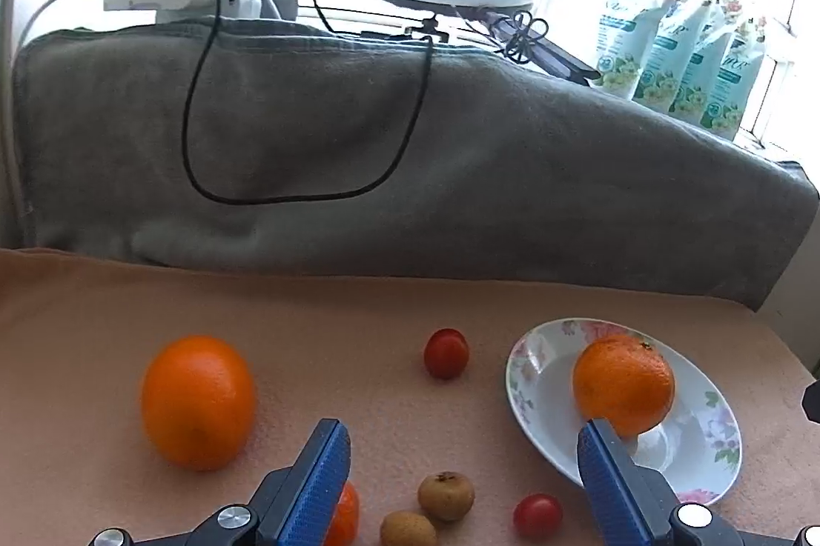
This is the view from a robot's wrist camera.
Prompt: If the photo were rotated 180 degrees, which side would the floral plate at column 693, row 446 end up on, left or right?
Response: left

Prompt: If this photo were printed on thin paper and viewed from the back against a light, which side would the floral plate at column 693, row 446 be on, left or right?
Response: left

